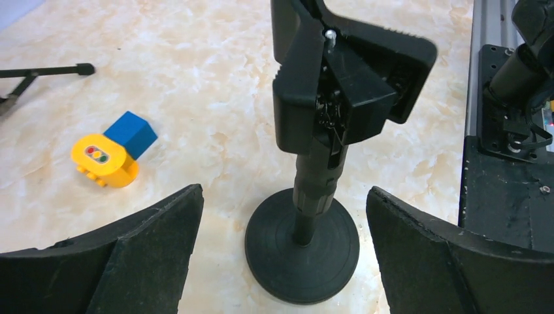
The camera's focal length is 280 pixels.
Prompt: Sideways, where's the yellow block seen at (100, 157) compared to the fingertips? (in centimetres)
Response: 18.8 to the left

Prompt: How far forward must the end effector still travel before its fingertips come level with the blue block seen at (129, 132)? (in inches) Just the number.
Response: 5.4

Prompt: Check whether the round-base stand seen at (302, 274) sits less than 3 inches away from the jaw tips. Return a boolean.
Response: False

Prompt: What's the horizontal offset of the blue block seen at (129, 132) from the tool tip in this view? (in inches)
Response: 6.5 to the left

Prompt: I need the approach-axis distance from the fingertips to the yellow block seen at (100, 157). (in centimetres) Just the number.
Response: 10.6

